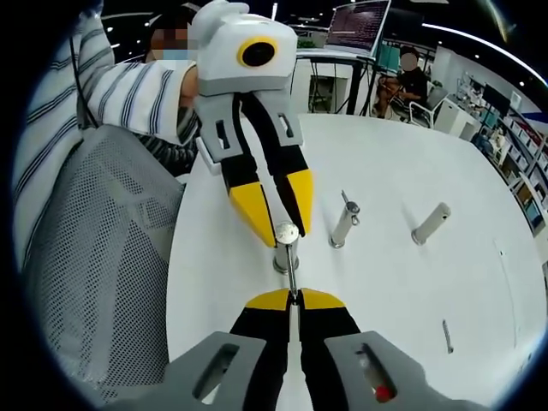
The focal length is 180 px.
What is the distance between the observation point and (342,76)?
55.39 inches

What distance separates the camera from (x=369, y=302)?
15.2cm

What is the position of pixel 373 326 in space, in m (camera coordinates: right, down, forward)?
(0.087, 0.115, 0.136)

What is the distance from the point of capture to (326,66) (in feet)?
4.29

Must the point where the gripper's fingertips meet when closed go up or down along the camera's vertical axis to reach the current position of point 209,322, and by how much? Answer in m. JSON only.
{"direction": "down", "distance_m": 0.047}

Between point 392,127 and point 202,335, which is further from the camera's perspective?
point 392,127

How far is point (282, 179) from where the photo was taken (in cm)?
13.1

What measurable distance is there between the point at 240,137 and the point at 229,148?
0.046 ft

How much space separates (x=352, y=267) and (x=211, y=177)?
231mm

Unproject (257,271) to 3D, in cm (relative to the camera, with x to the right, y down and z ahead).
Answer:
(-2.9, 6.3, 17.5)

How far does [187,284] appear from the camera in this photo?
161 mm

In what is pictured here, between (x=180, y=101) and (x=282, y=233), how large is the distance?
0.17 m

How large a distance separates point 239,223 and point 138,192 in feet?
0.49

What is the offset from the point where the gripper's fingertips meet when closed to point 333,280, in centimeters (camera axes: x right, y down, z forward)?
(4.4, 1.0, 4.4)

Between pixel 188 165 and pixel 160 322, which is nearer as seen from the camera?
pixel 160 322

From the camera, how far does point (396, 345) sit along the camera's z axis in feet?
0.39

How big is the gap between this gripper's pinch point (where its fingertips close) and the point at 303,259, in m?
0.06

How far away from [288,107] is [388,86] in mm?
2128

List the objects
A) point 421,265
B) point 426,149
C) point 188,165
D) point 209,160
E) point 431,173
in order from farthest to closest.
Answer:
point 188,165, point 426,149, point 431,173, point 421,265, point 209,160

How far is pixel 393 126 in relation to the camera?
1.357ft

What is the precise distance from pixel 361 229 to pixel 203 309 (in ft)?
0.65

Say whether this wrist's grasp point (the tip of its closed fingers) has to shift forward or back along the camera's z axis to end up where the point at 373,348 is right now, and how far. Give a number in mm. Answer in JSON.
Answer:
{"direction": "back", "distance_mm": 82}

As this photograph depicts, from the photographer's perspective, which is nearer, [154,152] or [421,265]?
[421,265]

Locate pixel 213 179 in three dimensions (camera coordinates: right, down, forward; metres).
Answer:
(-0.110, -0.046, 0.260)

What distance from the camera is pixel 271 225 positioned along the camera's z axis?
0.388 feet

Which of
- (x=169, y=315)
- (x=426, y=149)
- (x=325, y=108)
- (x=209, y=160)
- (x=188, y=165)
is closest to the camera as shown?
(x=209, y=160)

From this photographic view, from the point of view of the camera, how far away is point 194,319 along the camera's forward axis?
0.14 m
